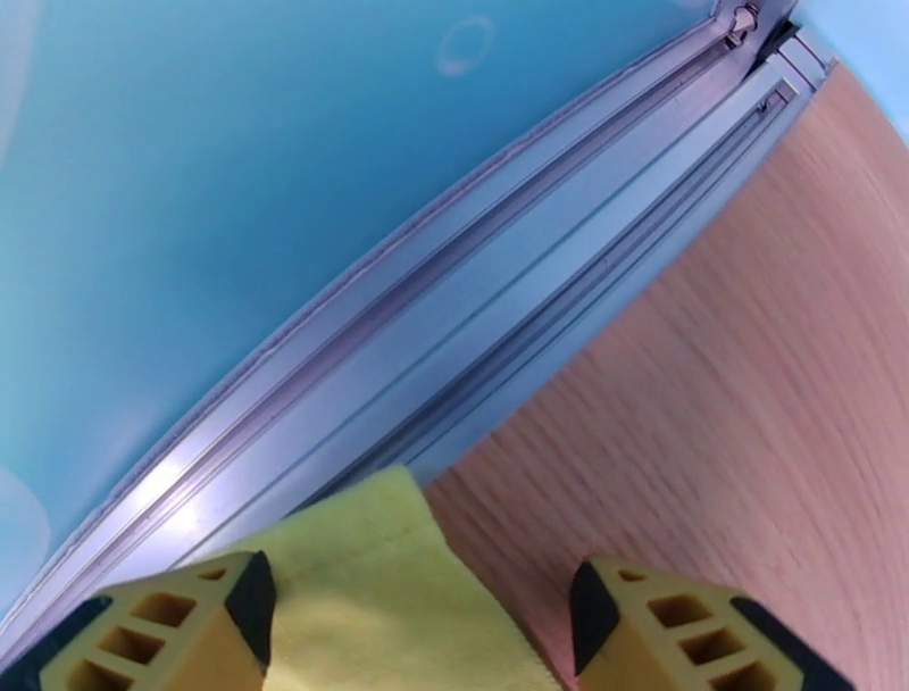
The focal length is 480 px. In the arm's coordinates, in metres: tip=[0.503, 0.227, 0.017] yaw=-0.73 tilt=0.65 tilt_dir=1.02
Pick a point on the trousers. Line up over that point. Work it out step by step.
Trousers: pixel (375, 557)
Going straight down, the gripper lands at: (443, 569)
Offset right in the image ~ -0.016 m
Offset up in the image ~ 0.003 m
Image right, in the arm's axes = (cos(yaw), sin(yaw)) = (cos(-0.73), sin(-0.73)) = (0.745, -0.667)
Image up, in the arm's axes = (-sin(yaw), cos(yaw)) = (0.667, 0.745)
Move = offset right * image right + offset up * image up = -0.016 * (0.745, -0.667) + 0.003 * (0.667, 0.745) = (-0.010, 0.013) m
New position = tip + move = (0.503, 0.227) + (-0.010, 0.013) = (0.493, 0.240) m
Length of the move = sqrt((-0.010)**2 + 0.013**2) = 0.016 m
Lined up already (within 0.02 m)? 0.016 < 0.02, so yes
